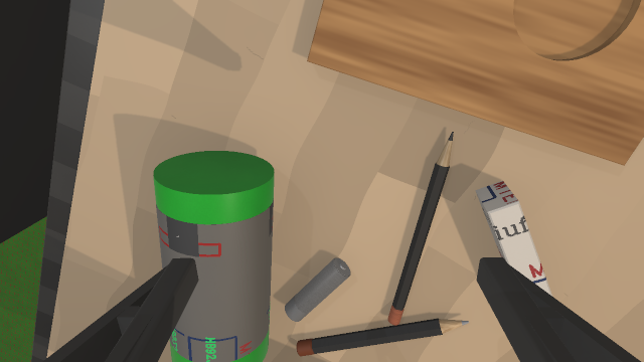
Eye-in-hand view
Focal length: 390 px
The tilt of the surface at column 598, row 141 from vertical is 90°.
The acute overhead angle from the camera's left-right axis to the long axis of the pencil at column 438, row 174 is 81°.
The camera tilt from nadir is 24°.
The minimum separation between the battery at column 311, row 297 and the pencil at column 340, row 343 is 0.8 inches.
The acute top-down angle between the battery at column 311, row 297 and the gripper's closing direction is 50°.
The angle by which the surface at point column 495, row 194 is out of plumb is 0°.
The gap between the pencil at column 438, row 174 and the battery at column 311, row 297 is 1.2 inches.
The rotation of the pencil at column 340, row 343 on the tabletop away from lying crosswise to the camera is 19°.
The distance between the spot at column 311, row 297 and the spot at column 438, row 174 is 4.2 inches.
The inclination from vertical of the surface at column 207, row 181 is 0°.
